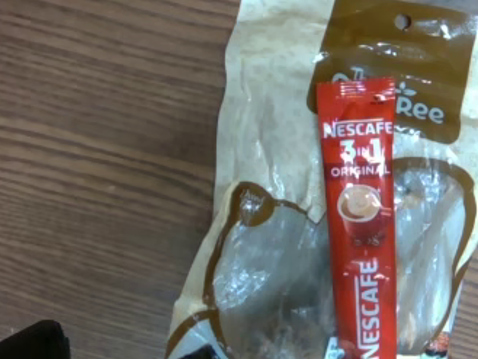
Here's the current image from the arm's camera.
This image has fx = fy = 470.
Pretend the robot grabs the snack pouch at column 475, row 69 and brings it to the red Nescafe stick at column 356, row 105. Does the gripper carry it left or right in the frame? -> left
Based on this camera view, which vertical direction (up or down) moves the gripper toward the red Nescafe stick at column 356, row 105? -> up
